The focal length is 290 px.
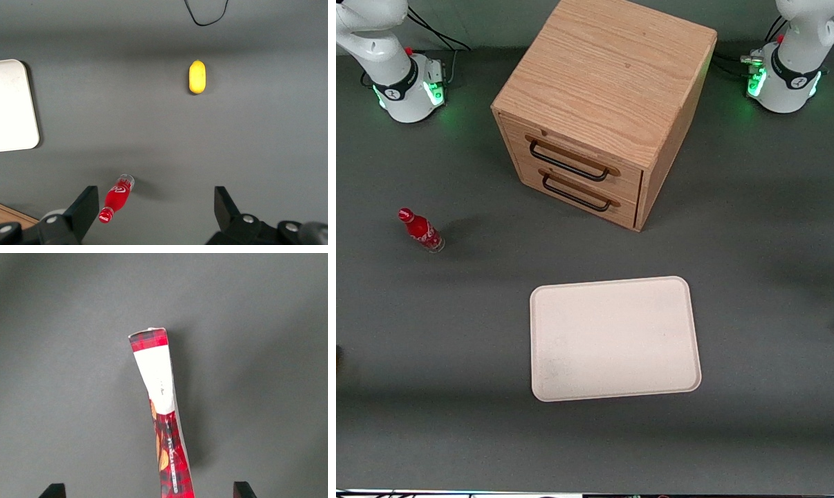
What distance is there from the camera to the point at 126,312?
40.5 cm

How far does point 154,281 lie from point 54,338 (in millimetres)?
164

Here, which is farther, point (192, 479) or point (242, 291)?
point (192, 479)

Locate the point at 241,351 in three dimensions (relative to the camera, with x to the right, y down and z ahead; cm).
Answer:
(10.9, -3.4, 40.5)

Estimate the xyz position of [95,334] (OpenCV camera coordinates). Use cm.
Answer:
(-9.7, -5.8, 41.1)

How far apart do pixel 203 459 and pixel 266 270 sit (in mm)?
284

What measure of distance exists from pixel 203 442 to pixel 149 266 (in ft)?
0.86

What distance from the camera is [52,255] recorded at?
0.40 m

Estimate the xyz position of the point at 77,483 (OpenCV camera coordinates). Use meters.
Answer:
(-0.136, 0.171, 0.442)

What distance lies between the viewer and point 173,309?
402 millimetres

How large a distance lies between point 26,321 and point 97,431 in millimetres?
187

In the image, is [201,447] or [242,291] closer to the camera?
[242,291]

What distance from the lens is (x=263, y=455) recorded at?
42.3 centimetres

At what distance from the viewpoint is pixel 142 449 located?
430mm

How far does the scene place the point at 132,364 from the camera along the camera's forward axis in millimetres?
414

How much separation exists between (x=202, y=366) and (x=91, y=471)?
0.774 feet

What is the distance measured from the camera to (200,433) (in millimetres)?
423

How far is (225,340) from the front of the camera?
404mm

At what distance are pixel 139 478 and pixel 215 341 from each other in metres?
0.24

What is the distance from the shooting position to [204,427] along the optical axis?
421 mm
